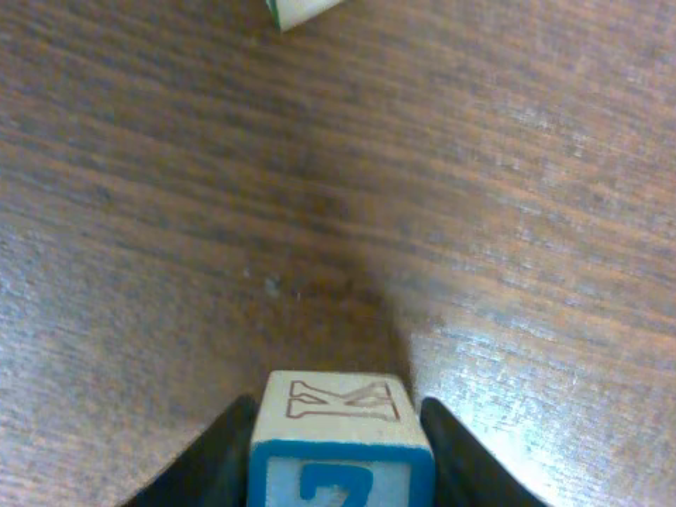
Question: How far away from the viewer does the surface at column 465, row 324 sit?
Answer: The surface at column 465, row 324 sits about 0.108 m away.

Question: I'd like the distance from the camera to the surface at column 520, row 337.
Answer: It's about 0.109 m away.

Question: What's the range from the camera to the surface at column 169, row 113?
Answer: Estimated at 0.100 m.

